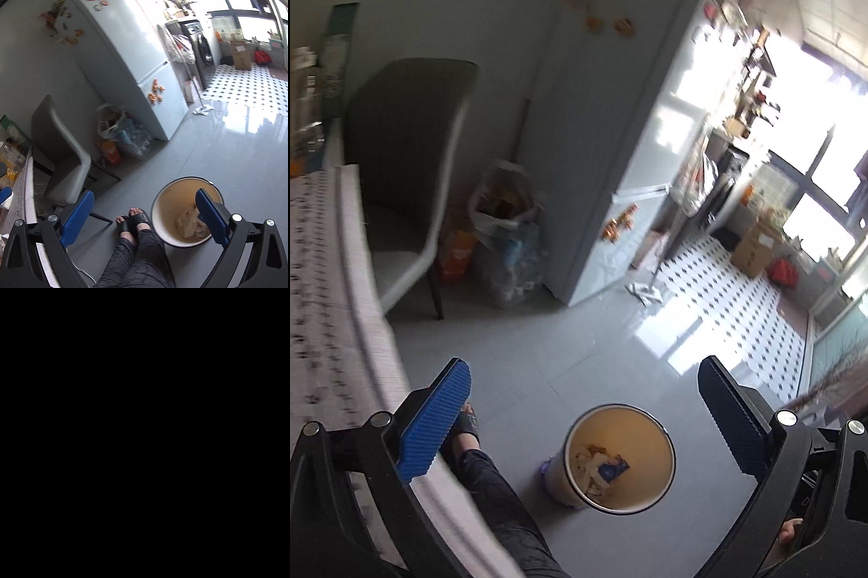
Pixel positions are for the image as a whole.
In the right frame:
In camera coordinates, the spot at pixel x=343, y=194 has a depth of 0.292 m.
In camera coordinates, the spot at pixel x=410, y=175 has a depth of 0.618 m.
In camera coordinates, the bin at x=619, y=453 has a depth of 0.646 m.
